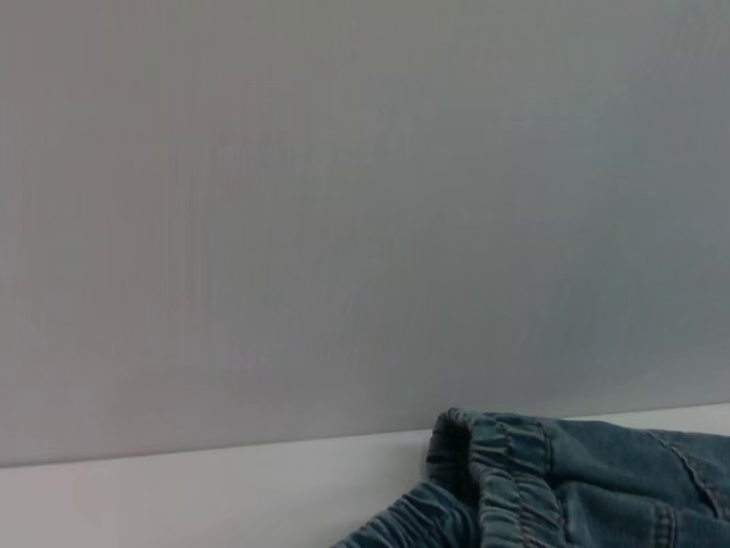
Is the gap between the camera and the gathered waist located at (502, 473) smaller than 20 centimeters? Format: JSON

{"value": false}

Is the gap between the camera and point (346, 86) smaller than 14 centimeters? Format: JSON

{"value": false}

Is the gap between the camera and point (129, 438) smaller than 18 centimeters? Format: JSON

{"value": false}

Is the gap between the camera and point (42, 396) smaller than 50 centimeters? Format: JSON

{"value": true}

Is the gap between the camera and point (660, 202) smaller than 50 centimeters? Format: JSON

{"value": true}

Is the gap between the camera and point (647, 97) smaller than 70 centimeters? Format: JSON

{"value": true}

